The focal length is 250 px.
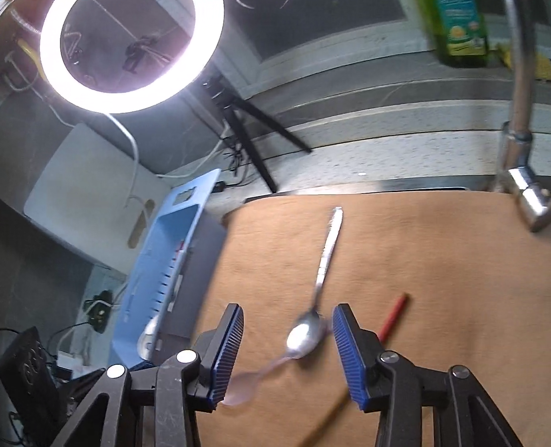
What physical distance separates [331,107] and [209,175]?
21.7cm

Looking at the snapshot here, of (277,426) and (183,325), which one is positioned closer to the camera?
(277,426)

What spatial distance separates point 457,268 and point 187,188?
0.40 meters

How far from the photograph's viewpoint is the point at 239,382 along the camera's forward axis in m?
0.22

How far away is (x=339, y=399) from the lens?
162mm

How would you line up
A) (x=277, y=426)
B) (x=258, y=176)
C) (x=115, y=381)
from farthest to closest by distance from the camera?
1. (x=258, y=176)
2. (x=277, y=426)
3. (x=115, y=381)

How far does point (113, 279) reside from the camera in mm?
617

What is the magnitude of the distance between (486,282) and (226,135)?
0.46 meters

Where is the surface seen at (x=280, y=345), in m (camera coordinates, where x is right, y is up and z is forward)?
(0.004, -0.119, 0.220)

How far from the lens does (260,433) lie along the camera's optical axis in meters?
0.17

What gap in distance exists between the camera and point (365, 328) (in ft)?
0.61

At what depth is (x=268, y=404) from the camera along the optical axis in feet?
0.62

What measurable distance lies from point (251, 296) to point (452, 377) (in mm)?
234

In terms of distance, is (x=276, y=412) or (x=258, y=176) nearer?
(x=276, y=412)

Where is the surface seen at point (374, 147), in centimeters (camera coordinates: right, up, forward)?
(15.0, 12.0, 34.7)

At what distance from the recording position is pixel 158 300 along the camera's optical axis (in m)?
0.41

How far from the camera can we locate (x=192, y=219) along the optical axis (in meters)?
0.40

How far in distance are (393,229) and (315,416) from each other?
0.19 m

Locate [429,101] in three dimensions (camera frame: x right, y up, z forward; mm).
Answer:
(212, 179, 268)

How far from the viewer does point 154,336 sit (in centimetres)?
24.9

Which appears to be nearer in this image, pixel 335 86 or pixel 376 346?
pixel 376 346

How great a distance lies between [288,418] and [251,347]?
0.09 m

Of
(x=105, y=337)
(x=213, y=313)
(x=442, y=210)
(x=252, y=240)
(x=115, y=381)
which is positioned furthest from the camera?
(x=105, y=337)
